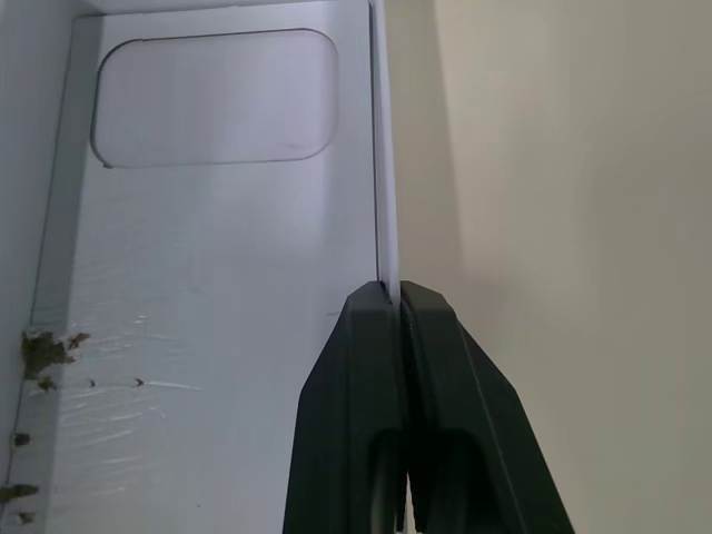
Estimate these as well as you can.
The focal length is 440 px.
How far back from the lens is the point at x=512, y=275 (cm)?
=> That's 12.1 cm.
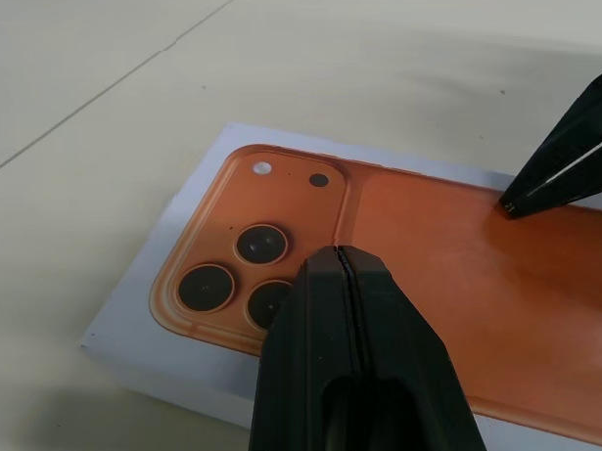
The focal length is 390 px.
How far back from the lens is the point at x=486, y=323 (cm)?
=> That's 9.8 cm.
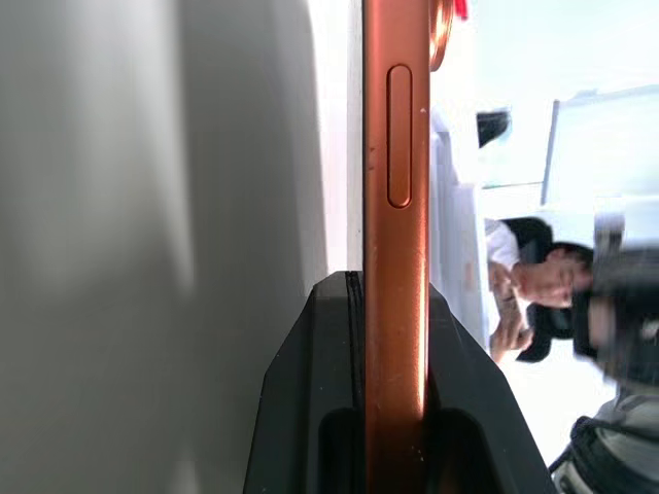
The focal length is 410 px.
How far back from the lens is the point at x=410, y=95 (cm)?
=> That's 6.0 cm.
